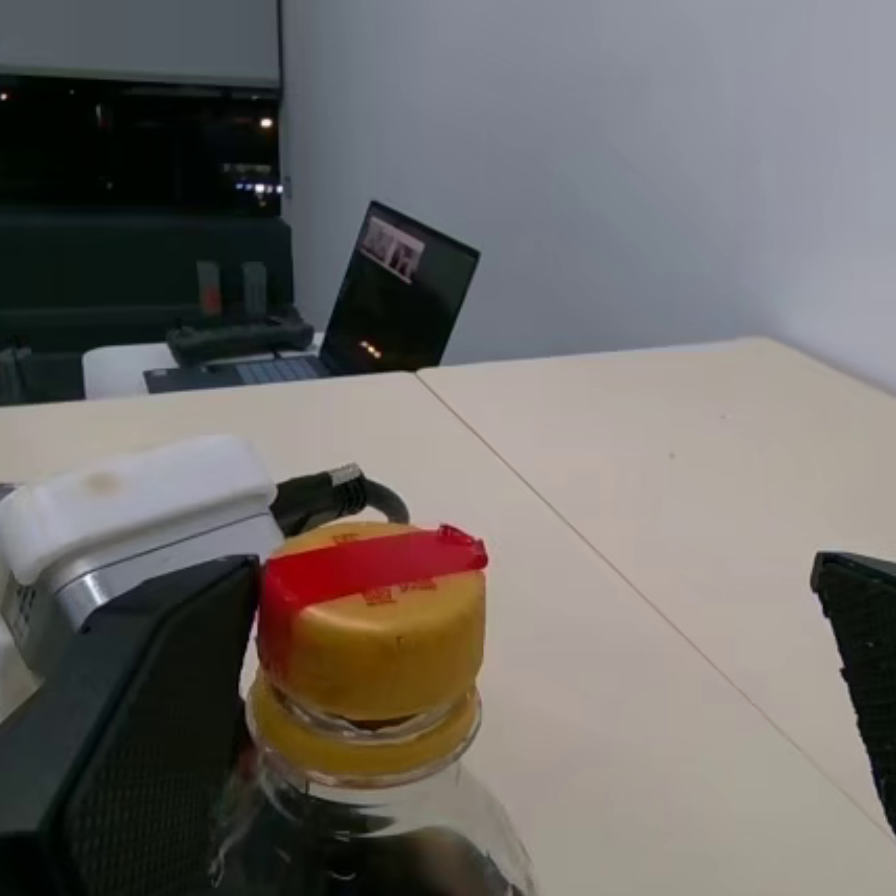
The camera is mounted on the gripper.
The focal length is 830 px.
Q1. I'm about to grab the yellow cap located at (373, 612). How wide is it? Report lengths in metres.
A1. I'd put it at 0.027 m.

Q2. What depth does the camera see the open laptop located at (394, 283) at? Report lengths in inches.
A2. It's about 37.0 in away.

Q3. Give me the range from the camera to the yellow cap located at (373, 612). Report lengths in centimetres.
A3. That's 9.2 cm.

